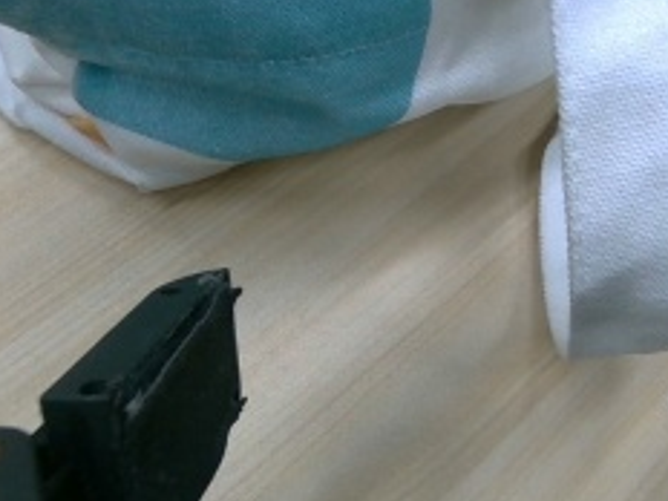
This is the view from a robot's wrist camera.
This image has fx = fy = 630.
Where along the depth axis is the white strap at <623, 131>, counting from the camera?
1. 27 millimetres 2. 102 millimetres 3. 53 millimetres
2

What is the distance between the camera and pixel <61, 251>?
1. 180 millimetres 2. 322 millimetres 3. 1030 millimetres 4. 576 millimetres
1

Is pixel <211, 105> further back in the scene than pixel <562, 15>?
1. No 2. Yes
2

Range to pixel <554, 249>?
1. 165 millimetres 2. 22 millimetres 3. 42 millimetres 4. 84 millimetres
1

